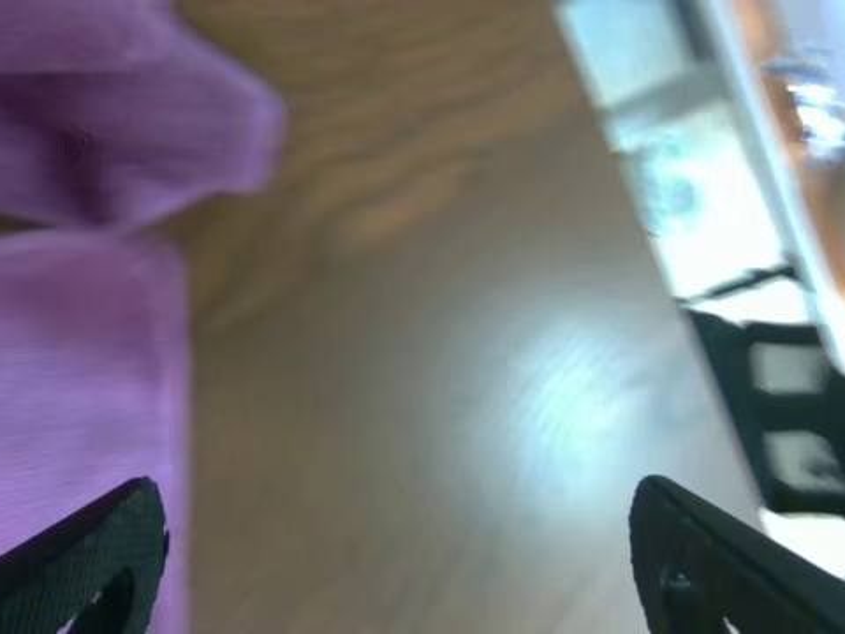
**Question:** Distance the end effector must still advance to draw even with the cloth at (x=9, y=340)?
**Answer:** Roughly 0.091 meters

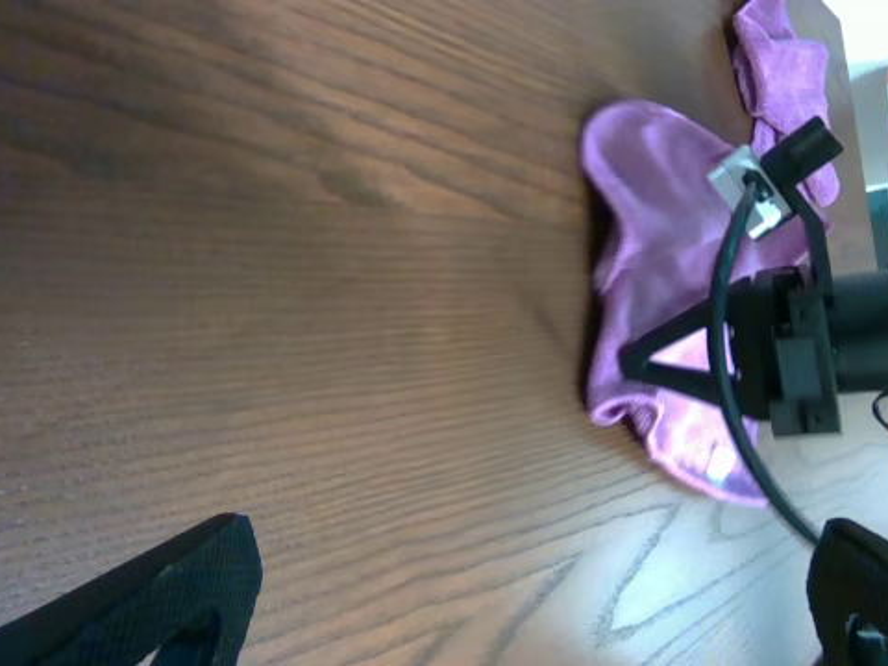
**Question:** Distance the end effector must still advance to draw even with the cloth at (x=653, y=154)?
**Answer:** Roughly 0.333 meters

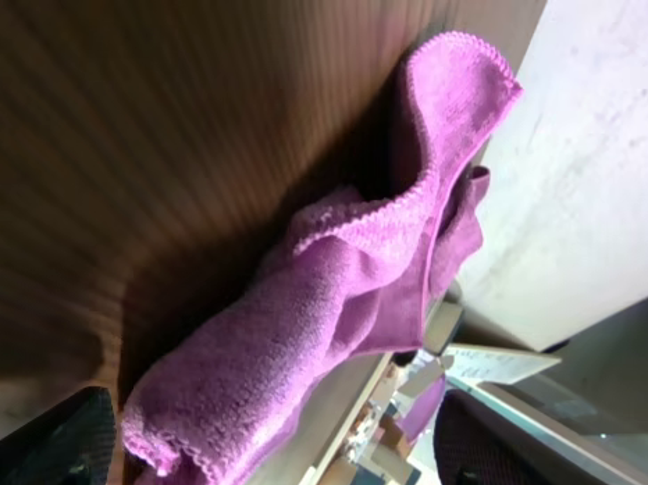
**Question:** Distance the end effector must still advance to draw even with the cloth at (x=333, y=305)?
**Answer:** Roughly 0.044 meters

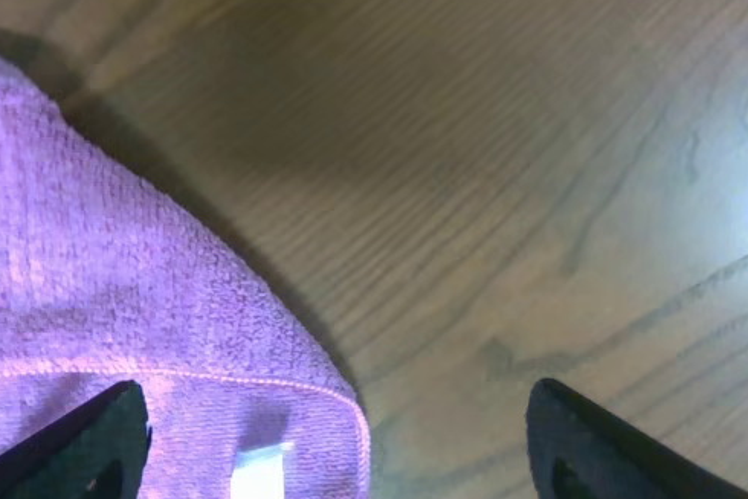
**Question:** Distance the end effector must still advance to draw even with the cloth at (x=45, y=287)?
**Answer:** Roughly 0.083 meters

